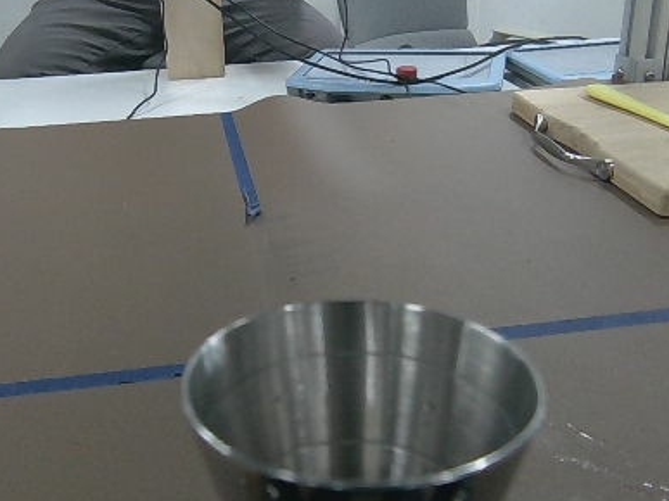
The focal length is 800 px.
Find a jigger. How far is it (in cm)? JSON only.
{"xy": [365, 427], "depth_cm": 22.5}
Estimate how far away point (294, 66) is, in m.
1.359
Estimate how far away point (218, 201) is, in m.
0.517
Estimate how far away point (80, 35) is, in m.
1.460
